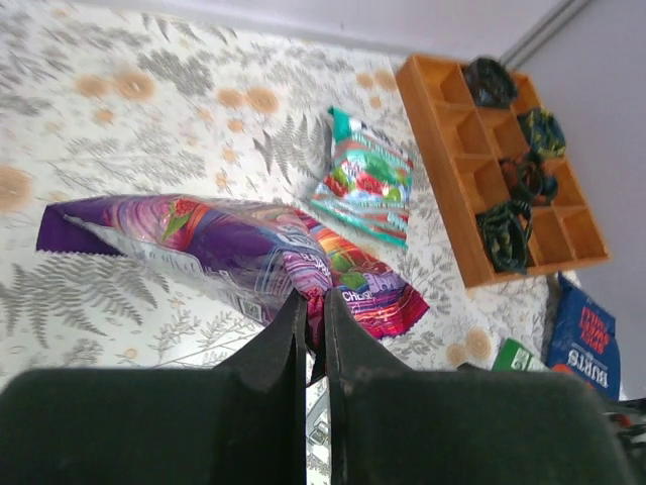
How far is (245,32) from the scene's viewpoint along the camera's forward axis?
52.3 centimetres

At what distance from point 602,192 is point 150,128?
0.680m

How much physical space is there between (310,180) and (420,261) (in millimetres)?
173

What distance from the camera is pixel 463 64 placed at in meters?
0.608

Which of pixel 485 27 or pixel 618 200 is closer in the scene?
pixel 618 200

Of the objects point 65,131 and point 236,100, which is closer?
point 65,131

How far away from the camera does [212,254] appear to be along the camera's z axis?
16.8 centimetres

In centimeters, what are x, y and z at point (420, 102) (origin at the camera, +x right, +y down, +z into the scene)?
(13.7, -21.0, 56.5)

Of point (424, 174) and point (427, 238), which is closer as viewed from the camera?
point (427, 238)

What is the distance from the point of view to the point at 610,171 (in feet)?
2.050

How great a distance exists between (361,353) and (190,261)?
0.113 metres

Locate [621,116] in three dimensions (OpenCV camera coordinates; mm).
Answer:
(464, -206, 608)

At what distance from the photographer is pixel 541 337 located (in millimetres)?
541

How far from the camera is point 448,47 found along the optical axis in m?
0.699

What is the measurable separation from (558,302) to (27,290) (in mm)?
652

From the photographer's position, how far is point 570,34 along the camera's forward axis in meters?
0.665

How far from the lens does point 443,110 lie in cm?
58.3
